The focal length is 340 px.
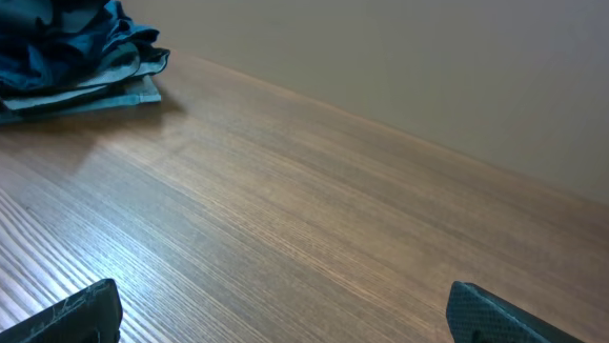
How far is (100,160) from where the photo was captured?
15.99 inches

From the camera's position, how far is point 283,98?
25.95 inches

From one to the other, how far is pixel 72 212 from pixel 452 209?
0.439 metres

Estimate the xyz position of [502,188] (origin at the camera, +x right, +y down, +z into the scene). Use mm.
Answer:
(290, 26, 509)

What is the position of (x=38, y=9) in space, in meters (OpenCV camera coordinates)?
(-0.325, -0.197, 0.401)

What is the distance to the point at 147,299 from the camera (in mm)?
269

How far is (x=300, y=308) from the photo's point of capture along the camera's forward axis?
28.8 cm

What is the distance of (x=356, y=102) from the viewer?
2.110 feet

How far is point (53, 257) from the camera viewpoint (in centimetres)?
28.5

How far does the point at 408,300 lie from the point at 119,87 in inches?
19.53

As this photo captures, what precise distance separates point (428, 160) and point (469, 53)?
6.70 inches

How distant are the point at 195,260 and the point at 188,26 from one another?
25.25 inches

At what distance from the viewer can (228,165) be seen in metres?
0.443

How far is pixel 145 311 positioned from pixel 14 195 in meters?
0.208

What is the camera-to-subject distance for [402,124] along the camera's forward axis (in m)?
0.617

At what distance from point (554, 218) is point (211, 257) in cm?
45.0

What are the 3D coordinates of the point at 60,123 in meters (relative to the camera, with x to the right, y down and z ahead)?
(-0.340, -0.067, 0.460)

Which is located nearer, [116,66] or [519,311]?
[519,311]

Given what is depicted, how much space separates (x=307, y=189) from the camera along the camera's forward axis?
428mm

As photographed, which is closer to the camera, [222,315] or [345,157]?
[222,315]

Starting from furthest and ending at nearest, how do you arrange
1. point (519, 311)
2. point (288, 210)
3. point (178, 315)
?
point (288, 210) > point (178, 315) > point (519, 311)

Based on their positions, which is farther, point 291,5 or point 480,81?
point 291,5

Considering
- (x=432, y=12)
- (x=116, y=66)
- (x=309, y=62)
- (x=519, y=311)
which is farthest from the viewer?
(x=309, y=62)
